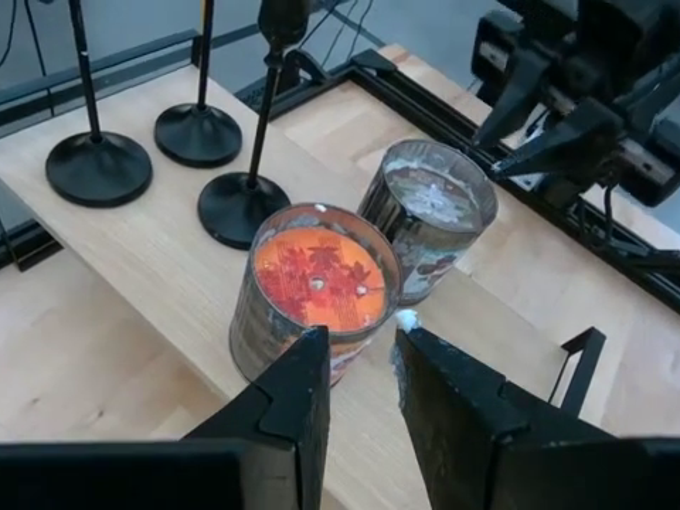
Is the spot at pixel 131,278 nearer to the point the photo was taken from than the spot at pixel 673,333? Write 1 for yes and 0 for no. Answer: 1
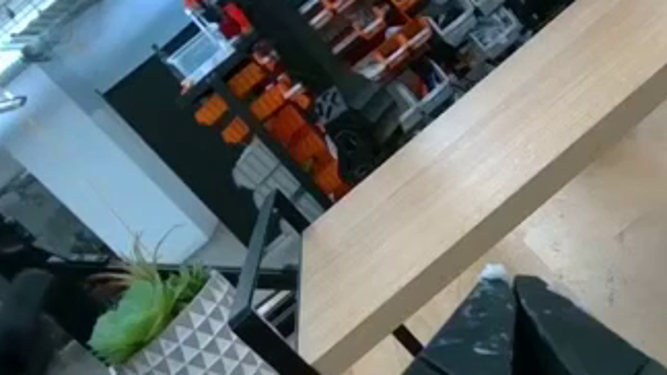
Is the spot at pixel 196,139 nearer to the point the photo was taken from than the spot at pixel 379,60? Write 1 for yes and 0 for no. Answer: 0
